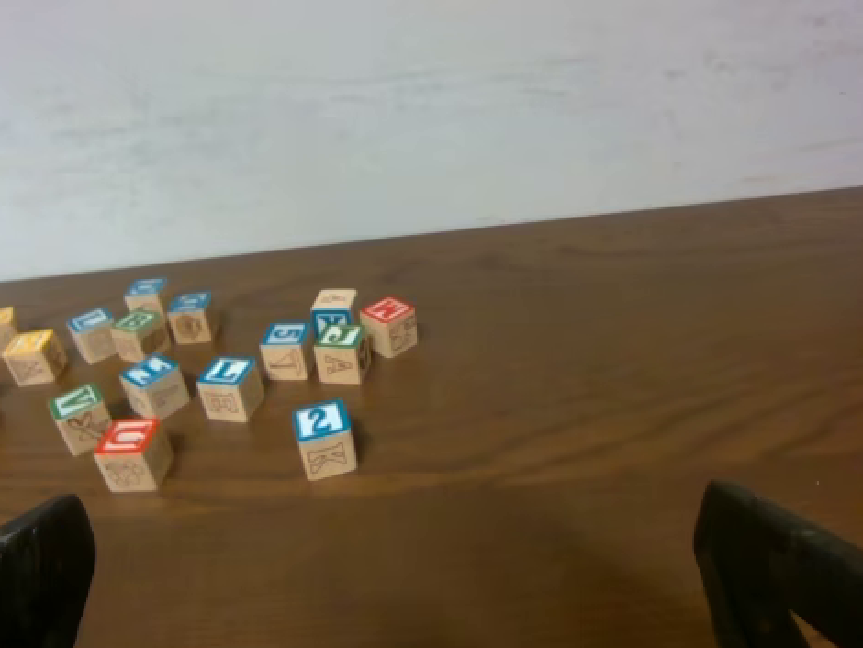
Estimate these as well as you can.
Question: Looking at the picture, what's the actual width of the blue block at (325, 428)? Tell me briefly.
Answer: Side to side, the width of the blue block at (325, 428) is about 3.0 centimeters.

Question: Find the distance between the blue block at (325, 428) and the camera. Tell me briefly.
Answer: From the lens, the blue block at (325, 428) is about 32.7 centimeters away.

